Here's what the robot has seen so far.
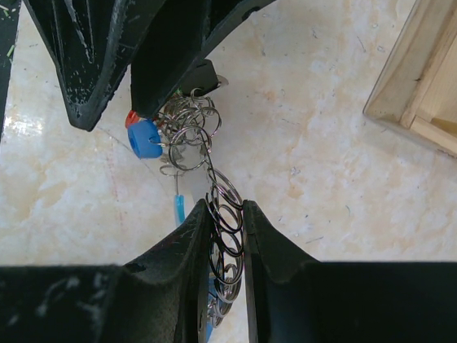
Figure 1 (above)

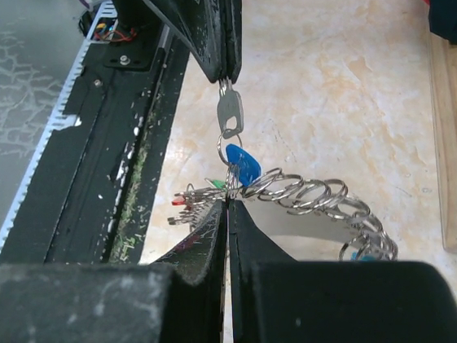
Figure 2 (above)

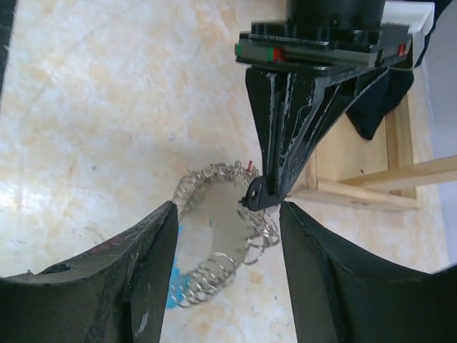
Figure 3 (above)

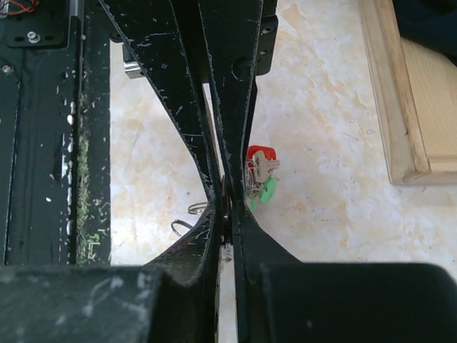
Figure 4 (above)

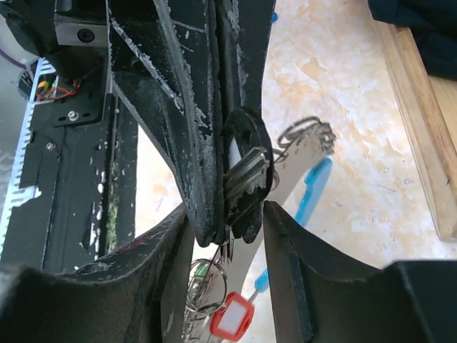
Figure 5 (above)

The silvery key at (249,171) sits 7.3 cm from the camera.
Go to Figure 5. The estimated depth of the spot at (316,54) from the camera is 43.1 cm.
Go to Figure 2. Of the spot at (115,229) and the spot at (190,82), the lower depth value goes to the spot at (115,229).
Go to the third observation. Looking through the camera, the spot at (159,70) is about 37.9 cm away.
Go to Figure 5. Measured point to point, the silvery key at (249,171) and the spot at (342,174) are 30.8 cm apart.
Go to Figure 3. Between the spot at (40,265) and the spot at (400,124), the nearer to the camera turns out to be the spot at (40,265).
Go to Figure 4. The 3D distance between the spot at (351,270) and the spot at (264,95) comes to 37.1 cm.
